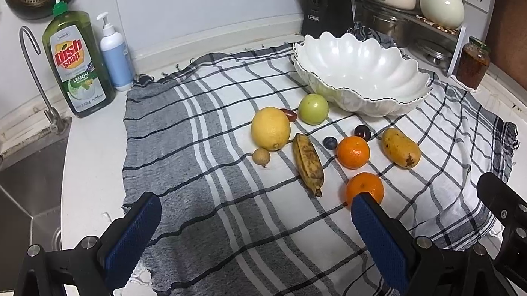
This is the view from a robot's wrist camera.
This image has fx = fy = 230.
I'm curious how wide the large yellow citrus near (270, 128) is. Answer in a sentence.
The estimated width of the large yellow citrus near (270, 128) is 2 inches.
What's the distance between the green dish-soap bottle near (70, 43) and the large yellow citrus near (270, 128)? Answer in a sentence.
Taking depth into account, the green dish-soap bottle near (70, 43) and the large yellow citrus near (270, 128) are 16 inches apart.
